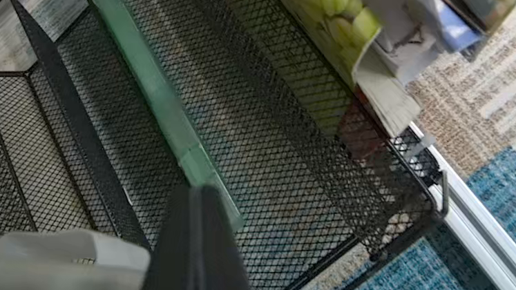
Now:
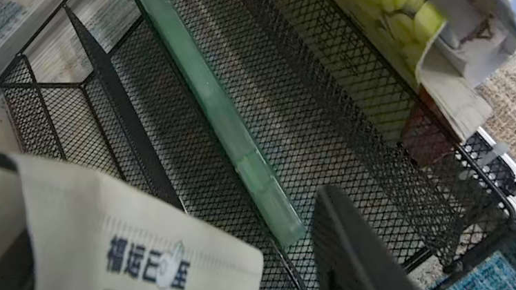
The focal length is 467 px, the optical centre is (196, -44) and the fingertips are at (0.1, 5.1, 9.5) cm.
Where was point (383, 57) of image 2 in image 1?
[323, 56]
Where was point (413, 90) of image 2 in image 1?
[350, 89]
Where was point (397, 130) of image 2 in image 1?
[334, 126]
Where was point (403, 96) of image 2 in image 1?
[341, 94]
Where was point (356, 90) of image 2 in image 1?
[298, 86]
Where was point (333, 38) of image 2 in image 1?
[278, 35]
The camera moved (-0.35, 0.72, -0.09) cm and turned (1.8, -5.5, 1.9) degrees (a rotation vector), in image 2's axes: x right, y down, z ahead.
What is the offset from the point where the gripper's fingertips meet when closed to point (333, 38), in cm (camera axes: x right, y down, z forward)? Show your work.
Match in image 1: (278, 35)
Lens distortion: small
Without the rotation = (278, 35) rotated by (-1.8, 5.5, -1.9) degrees = (329, 49)
Disparity in y = 49 − 38 = 11 px
Pixels from centre = 49 − (-44) = 93 px
Depth = (focal length × move down − pixels from centre × move ahead) ÷ disparity = (467 × 0.72 − 93 × (-0.09)) ÷ 11 = (336.24 − (-8.37)) ÷ 11 = 344.61 ÷ 11 = 31.3 cm
Right of the camera ≈ 9.3 cm
Down from the camera ≈ 5.2 cm
From the fingertips = (right, down, depth) − fingertips = (9.3, 5.2, 31.3) − (0.1, 5.1, 9.5) = (9.2, 0.1, 21.8) cm
Is that point where the fingertips would close? no
